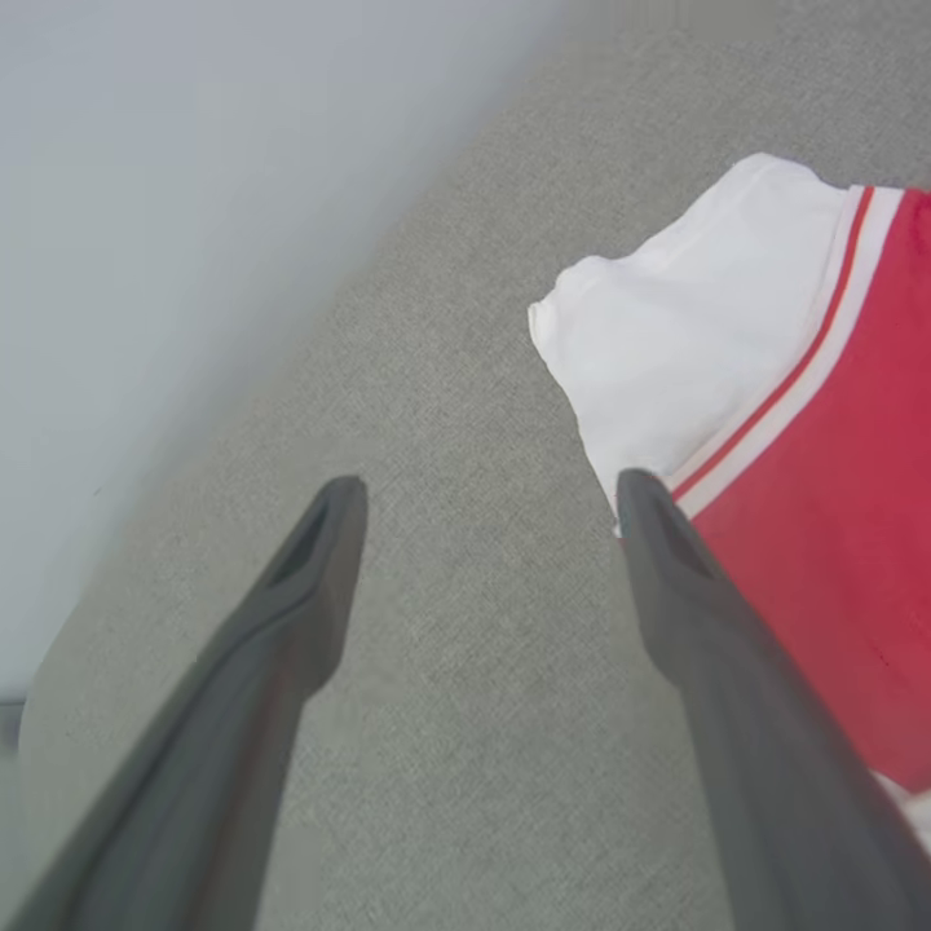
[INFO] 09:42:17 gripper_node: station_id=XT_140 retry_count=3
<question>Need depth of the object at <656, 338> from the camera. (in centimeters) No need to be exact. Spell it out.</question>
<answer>Twenty-seven centimetres.</answer>
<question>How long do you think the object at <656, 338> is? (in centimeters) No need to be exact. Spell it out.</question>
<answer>Thirteen centimetres.</answer>
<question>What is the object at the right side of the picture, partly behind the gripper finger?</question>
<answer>A red and white garment</answer>
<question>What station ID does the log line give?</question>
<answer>The station ID in the log line is XT_140.</answer>
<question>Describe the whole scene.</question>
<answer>Two dark grey gripper fingers reach in from the bottom of the view over a grey, finely textured surface. A red and white garment with striped trim lies on the right, running out of the frame. A plain, pale area fills the upper left.</answer>
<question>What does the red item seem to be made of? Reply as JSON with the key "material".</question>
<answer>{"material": "fabric"}</answer>
